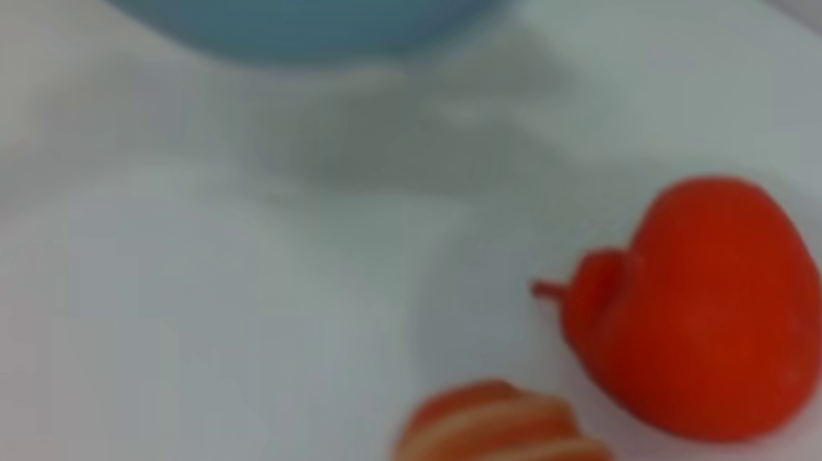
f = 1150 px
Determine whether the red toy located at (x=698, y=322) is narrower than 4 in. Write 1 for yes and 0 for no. 1
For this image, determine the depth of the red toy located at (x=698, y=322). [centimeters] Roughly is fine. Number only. 32
